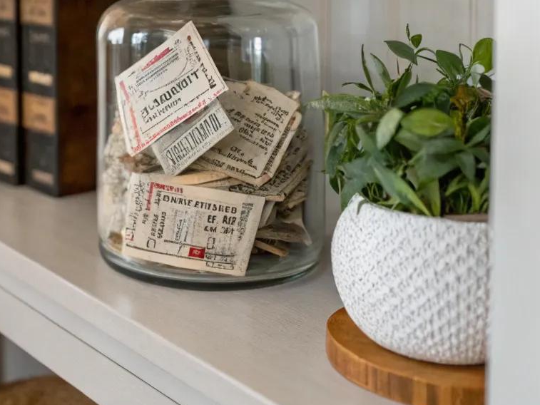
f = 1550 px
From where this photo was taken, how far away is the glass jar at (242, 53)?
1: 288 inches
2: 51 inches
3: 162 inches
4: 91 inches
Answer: 2: 51 inches
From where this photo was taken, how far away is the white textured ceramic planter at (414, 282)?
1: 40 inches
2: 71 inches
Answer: 1: 40 inches
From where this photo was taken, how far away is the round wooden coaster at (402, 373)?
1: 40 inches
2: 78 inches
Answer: 1: 40 inches
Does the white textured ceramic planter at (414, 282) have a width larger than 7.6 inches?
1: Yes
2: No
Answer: 2: No
